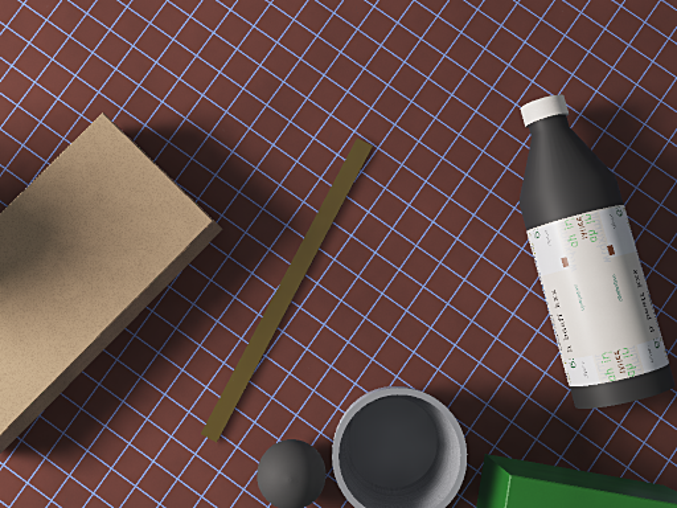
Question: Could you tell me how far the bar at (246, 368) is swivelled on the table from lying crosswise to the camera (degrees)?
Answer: 62

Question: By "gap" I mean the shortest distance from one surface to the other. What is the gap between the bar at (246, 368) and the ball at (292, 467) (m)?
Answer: 0.036

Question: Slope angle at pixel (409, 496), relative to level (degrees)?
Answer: 82

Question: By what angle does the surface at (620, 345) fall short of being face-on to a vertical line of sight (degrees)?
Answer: 5

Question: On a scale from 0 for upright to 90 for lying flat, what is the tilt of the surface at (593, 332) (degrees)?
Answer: 60

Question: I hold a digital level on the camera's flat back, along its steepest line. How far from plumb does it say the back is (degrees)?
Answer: 85

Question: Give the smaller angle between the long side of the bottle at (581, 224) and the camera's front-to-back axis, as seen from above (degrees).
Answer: 14

